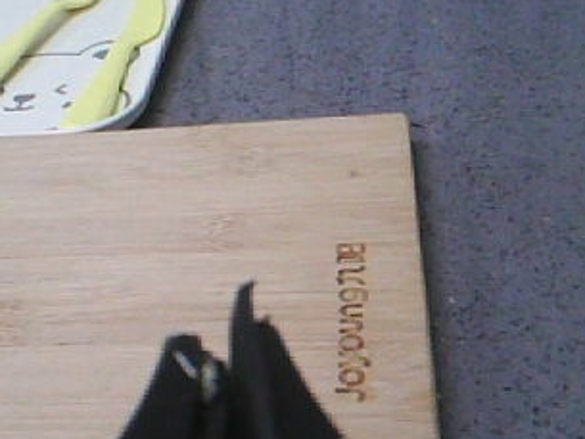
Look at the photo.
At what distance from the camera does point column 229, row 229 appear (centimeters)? 35.2
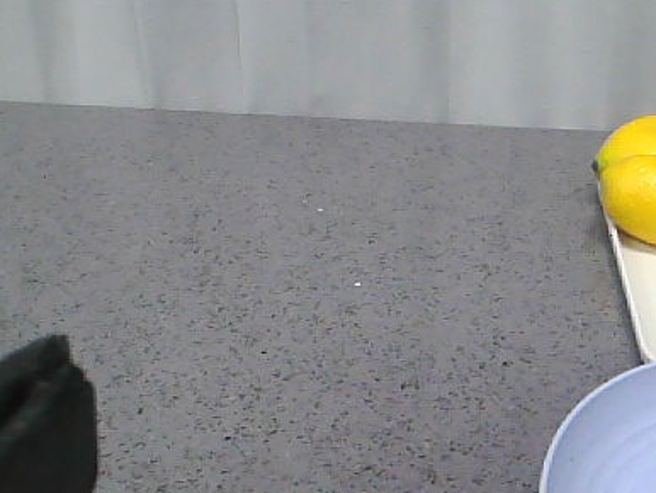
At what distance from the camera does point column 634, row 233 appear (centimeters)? 51.9
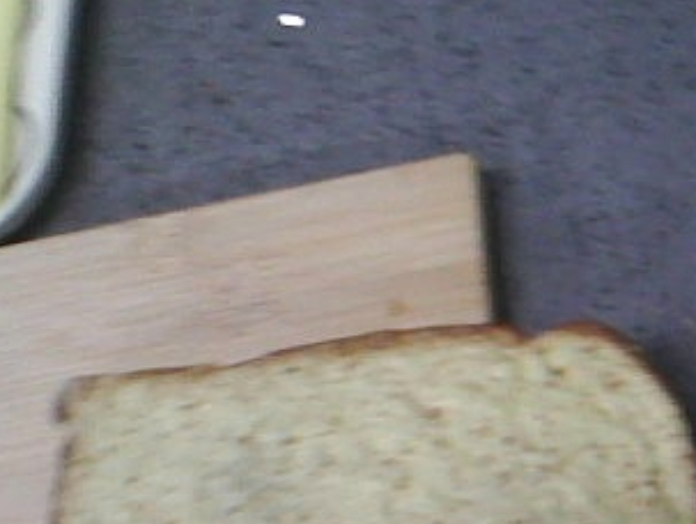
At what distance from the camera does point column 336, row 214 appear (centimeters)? 29.9
